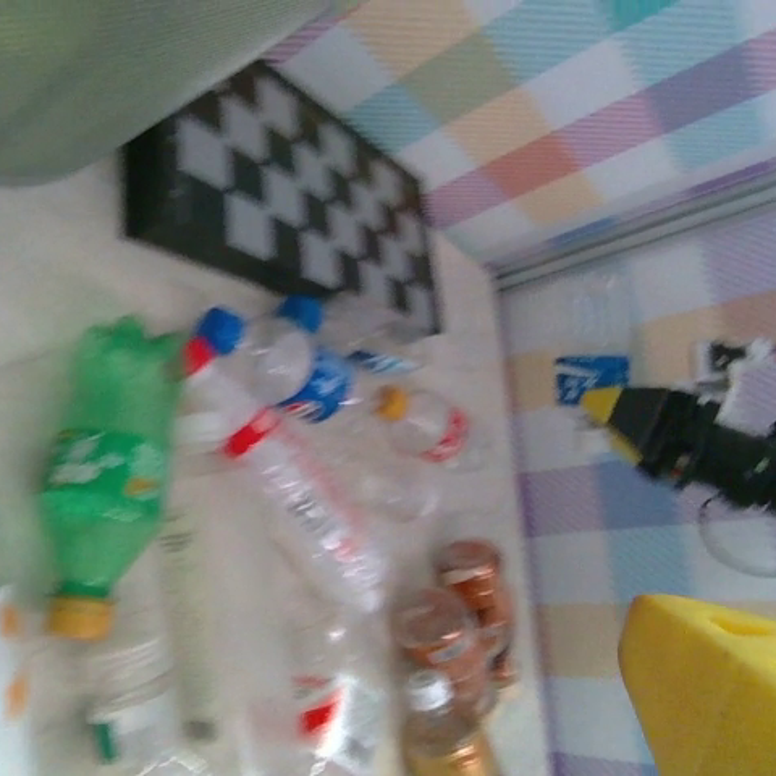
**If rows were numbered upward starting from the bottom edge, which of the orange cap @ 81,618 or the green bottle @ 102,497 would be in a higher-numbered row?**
the green bottle

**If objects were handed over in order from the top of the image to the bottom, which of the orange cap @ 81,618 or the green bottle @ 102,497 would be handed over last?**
the orange cap

